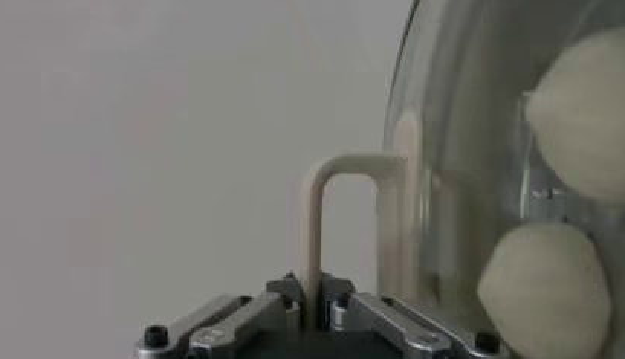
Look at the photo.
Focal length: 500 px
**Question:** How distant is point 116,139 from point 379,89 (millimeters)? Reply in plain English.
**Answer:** They're about 291mm apart.

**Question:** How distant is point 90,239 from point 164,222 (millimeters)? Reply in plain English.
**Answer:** They're about 79mm apart.

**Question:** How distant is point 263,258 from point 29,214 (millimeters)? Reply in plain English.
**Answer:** They're about 255mm apart.

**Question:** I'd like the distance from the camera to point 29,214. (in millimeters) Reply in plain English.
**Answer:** I'd estimate 522mm.

